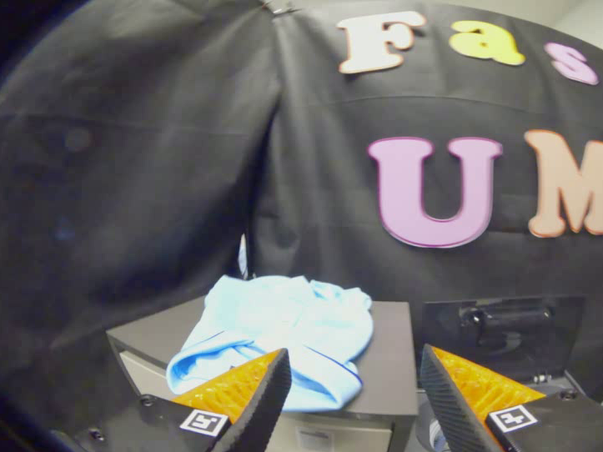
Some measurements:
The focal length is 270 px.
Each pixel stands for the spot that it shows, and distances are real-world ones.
> What's the spatial distance between pixel (384,280) and pixel (453,303)? No need to be exact.
26 centimeters.
> Depth to pixel (503,405), please. No need to be exact.
5 centimeters.
> How far is it from pixel (171,385) over to pixel (345,219)? No need to be exact.
59 centimeters.
> What's the z-distance of pixel (384,280) from the camera? No need to be exact.
65 centimeters.
